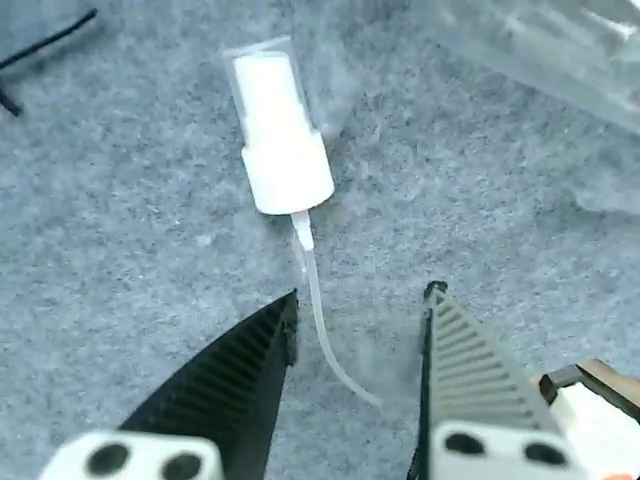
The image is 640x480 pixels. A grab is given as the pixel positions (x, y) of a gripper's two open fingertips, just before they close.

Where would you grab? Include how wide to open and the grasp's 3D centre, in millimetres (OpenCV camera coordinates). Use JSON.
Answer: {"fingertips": [[194, 197], [390, 183]], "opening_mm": 59, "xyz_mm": [-8, -15, 135]}

